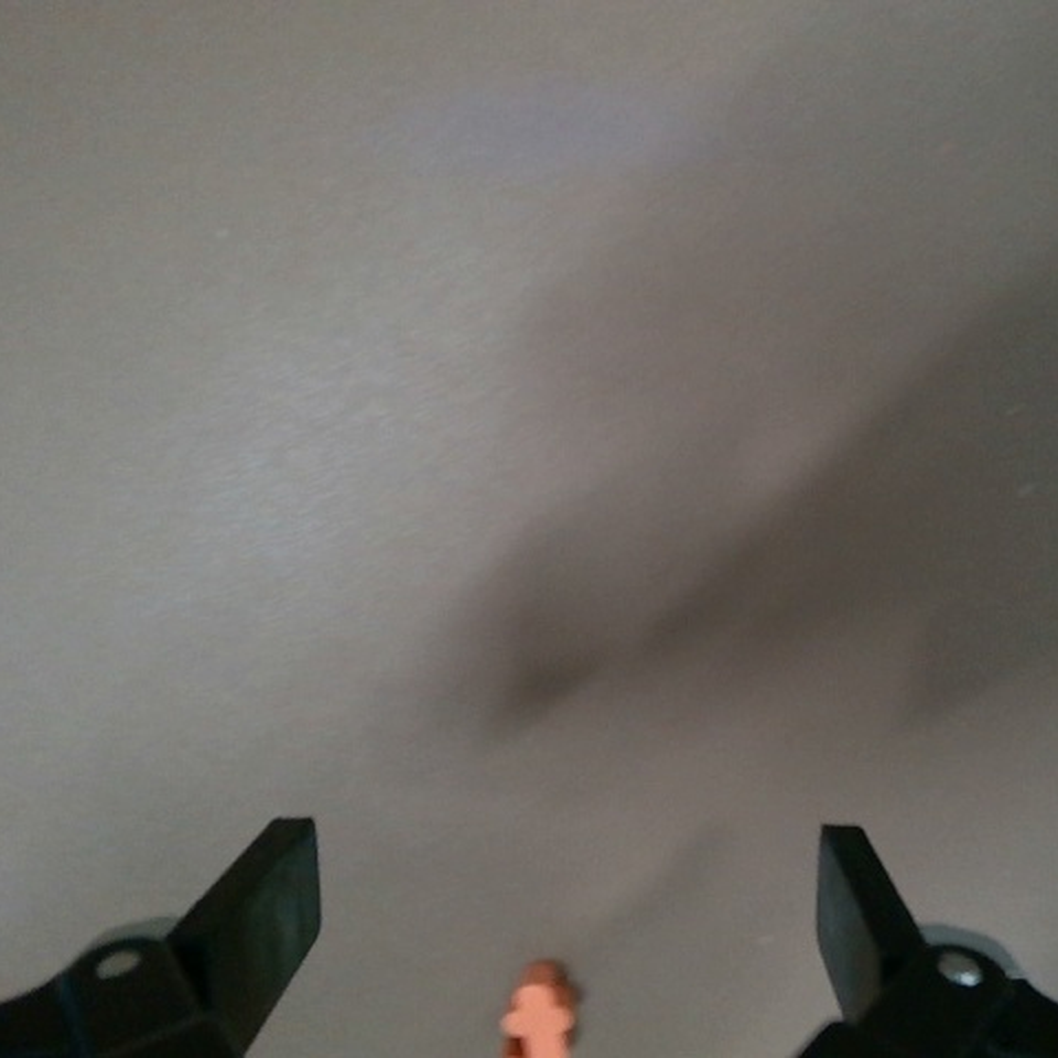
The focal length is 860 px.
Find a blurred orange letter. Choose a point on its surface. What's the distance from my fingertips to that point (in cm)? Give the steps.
Where the fingertips would meet: pixel (575, 843), depth: about 16.4 cm
Blurred orange letter: pixel (541, 1015), depth: about 20.9 cm
Ahead = object depth - fingertip depth = 20.9 - 16.4 = 4.5 cm
Right of the fingertips: about -1.1 cm
Down from the fingertips: about 5.9 cm
Total distance = sqrt(ahead^2 + right^2 + down^2) = sqrt(4.5^2 + (-1.1)^2 + 5.9^2) = 7.5 cm
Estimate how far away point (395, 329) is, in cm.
18.3
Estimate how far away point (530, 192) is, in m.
0.18
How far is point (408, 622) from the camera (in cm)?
19.7
